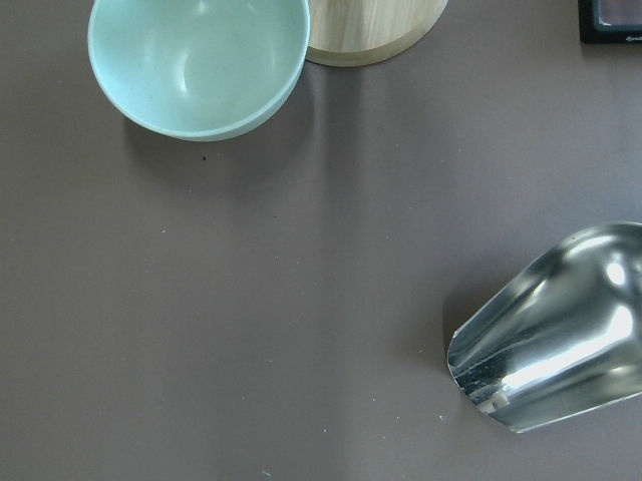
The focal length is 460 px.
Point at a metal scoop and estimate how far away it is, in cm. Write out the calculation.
Location: (553, 362)
Opposite edges: (533, 261), (582, 413)
Size in pixels = sqrt((582 - 533)**2 + (413 - 261)**2) = 160 px
Real size ~ 9.8 cm
Depth = focal length * real size / size in pixels = 460 * 9.8 / 160 = 28.2 cm
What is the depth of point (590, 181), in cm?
31.1
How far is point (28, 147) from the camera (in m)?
0.34
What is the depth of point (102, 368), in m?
0.32
